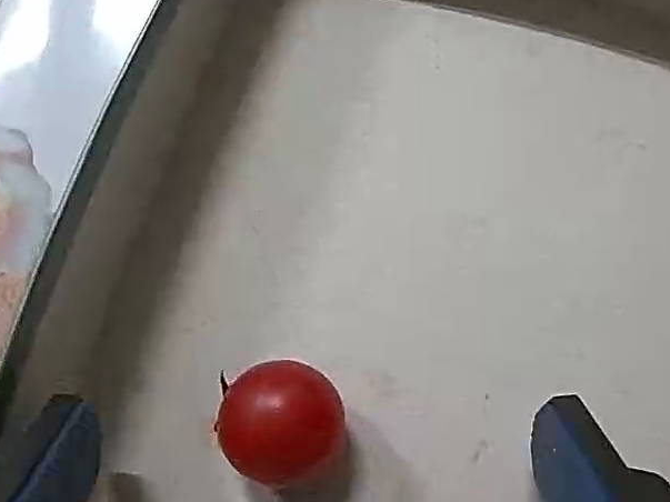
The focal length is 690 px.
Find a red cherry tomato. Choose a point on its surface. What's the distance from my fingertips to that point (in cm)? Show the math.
Where the fingertips would meet: pixel (313, 399), depth ≈ 13.1 cm
Red cherry tomato: pixel (280, 422), depth ≈ 11.1 cm
Forward = object depth − fingertip depth = 11.1 − 13.1 = -2.0 cm
Right of the fingertips ≈ -0.5 cm
Down from the fingertips ≈ -0.1 cm
Distance = √(forward² + right² + down²) = √((-2.0)² + (-0.5)² + (-0.1)²) = 2.1 cm
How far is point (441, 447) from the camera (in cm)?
12.7
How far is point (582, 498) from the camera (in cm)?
9.1
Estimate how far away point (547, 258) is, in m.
0.14
